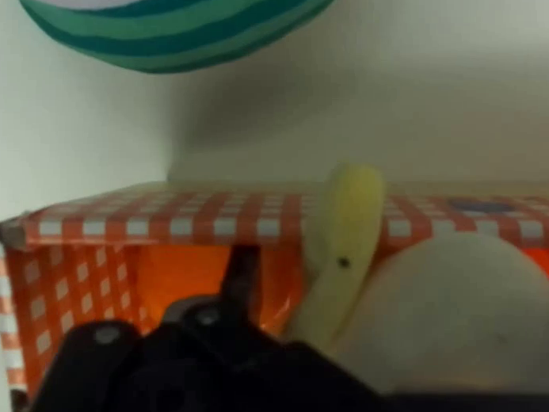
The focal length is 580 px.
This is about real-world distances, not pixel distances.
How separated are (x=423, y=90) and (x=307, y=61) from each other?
0.047m

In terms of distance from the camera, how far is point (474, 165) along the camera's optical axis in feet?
0.773

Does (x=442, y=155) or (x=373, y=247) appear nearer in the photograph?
(x=373, y=247)

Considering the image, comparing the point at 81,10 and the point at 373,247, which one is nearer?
the point at 373,247

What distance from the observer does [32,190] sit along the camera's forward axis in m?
0.249

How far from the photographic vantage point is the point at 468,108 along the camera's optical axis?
0.227m

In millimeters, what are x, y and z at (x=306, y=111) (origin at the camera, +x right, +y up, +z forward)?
(13, 38, 231)

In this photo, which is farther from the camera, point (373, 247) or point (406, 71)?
point (406, 71)

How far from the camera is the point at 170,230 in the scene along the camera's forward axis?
0.463 feet

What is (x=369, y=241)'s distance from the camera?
0.455 ft

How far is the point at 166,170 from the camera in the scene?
24.3cm

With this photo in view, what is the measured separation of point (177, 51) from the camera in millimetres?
183

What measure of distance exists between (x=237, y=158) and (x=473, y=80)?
0.326 ft

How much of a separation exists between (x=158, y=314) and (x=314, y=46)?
119mm

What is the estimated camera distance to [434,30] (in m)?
0.217

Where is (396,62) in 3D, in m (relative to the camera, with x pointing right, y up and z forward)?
(0.048, 0.056, 0.222)

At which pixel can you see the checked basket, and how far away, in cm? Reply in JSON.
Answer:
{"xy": [223, 219], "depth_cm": 14.2}
